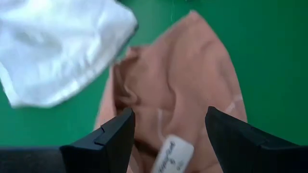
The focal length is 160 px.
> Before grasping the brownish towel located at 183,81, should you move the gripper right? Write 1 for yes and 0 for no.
1
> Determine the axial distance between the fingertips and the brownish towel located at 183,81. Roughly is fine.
11 centimetres from the fingertips.
